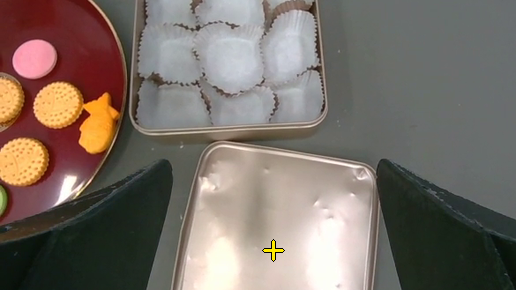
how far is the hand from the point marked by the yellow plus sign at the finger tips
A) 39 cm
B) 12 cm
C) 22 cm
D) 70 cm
C

